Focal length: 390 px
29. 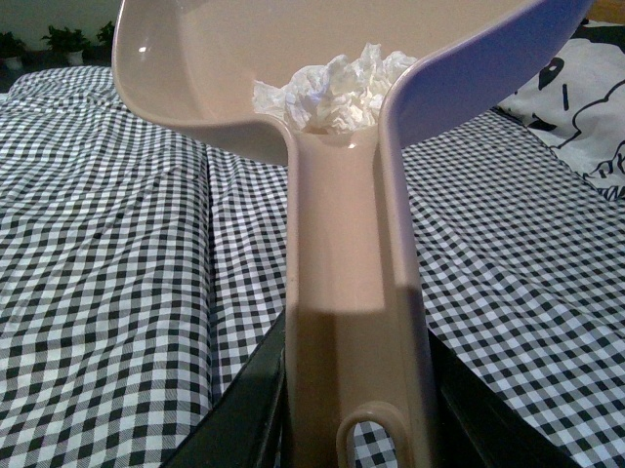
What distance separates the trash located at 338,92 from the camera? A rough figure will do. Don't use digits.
sixteen centimetres
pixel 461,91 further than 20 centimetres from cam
no
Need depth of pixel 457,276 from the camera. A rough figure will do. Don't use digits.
fifty-three centimetres
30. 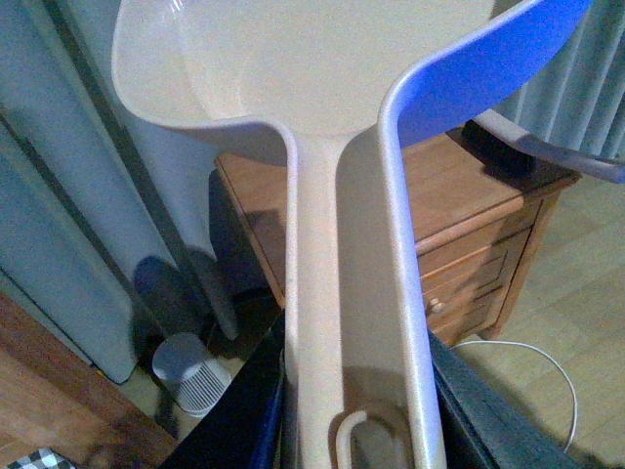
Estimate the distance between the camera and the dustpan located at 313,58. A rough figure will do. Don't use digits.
nineteen centimetres
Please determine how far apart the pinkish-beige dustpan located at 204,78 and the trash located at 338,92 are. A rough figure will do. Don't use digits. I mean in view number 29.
nine centimetres
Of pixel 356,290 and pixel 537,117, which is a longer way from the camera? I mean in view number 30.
pixel 537,117
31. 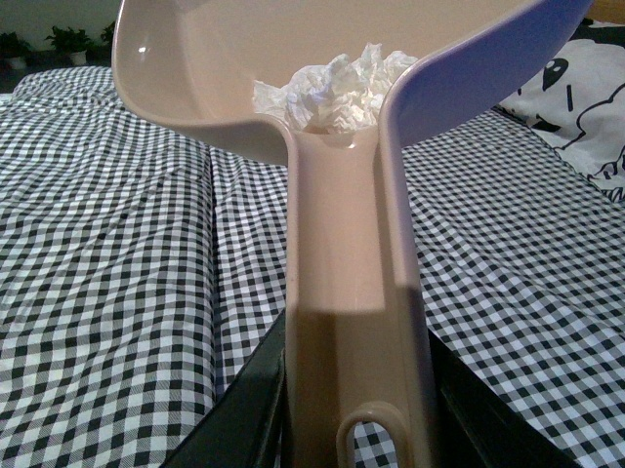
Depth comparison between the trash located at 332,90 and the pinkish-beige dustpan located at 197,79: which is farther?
the pinkish-beige dustpan
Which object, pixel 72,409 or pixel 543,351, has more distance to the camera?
pixel 543,351
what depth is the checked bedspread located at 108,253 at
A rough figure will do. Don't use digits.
forty-eight centimetres
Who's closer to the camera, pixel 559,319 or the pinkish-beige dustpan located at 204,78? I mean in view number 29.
the pinkish-beige dustpan located at 204,78
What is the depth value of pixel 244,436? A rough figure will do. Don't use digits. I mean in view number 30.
six centimetres
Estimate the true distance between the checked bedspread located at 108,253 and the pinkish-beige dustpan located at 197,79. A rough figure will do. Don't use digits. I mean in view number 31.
thirty-four centimetres
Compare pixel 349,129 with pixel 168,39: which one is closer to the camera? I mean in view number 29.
pixel 349,129
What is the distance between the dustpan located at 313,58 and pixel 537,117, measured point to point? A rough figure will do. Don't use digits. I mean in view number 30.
one hundred two centimetres
